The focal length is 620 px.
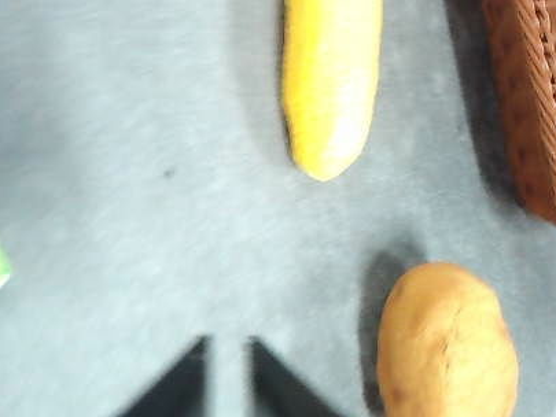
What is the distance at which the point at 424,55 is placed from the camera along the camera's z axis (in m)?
0.368

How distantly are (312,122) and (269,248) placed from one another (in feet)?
0.201

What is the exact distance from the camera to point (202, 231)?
272 mm

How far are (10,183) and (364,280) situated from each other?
0.178m

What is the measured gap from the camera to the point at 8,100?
23.3 cm

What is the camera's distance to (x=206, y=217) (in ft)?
0.900

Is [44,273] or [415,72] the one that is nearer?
[44,273]

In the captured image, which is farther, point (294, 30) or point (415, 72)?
point (415, 72)

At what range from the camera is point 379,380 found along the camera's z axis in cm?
30.3

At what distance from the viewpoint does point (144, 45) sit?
268 mm

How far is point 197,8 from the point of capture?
0.286 m

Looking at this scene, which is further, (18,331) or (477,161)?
(477,161)

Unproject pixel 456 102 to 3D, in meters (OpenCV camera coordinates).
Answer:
(0.104, -0.062, 0.378)

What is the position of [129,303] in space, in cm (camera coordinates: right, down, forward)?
(-6.0, 3.9, 24.9)

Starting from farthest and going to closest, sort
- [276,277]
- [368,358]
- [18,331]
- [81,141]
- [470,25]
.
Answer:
[470,25]
[368,358]
[276,277]
[81,141]
[18,331]

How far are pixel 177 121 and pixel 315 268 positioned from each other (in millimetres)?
97

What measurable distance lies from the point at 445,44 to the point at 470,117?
45mm

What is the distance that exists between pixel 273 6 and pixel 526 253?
216 millimetres

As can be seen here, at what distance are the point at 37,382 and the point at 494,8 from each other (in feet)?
0.988

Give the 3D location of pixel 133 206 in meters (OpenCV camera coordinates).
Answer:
(-0.060, -0.001, 0.255)

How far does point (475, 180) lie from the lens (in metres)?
0.378

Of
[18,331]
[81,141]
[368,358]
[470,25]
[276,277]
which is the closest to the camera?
[18,331]

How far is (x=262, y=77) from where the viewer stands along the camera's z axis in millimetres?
302
